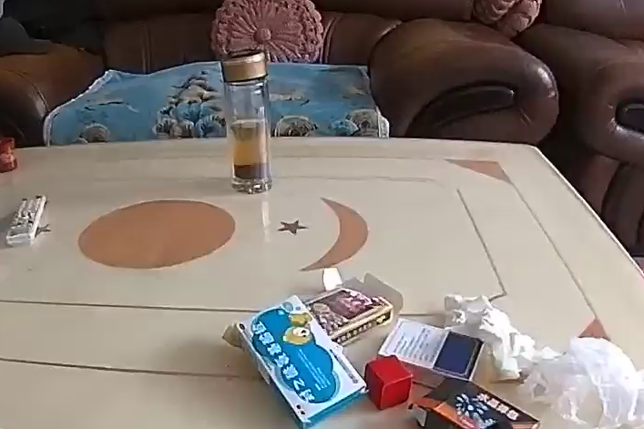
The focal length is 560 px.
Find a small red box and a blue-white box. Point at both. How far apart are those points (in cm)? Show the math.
Small red box: pixel (388, 380), depth ≈ 43.3 cm
Blue-white box: pixel (301, 366), depth ≈ 44.5 cm
Offset in the image plane ≈ 6.9 cm
Depth offset = 44.5 − 43.3 = 1.2 cm
Total distance = √(offset in the image plane² + depth offset²) = √(6.9² + 1.2²) = 7.0 cm
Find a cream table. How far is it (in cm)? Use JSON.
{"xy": [106, 357], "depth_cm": 52.2}
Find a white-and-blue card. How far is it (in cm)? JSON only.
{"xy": [434, 348], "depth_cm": 47.2}
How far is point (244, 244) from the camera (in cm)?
69.5
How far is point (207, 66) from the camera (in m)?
1.658
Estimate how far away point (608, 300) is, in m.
0.545
